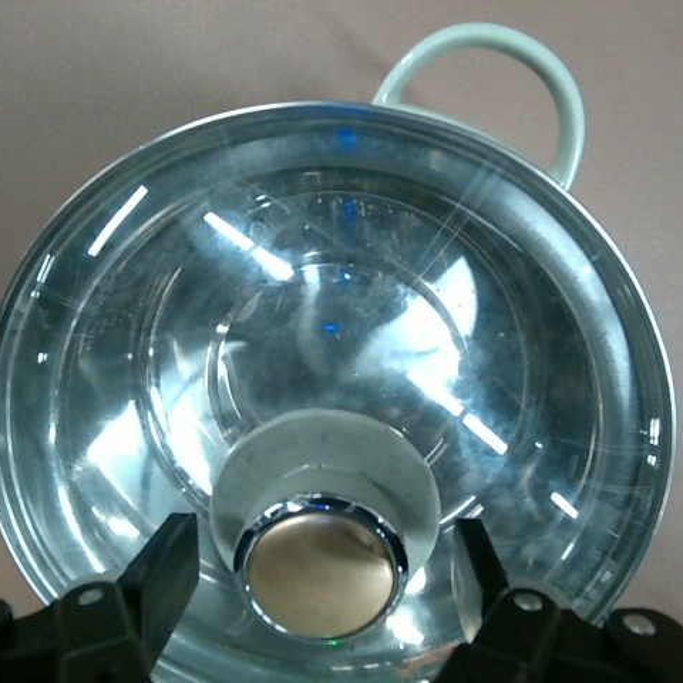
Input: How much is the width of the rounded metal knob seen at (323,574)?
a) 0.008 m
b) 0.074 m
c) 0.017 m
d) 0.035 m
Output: d)
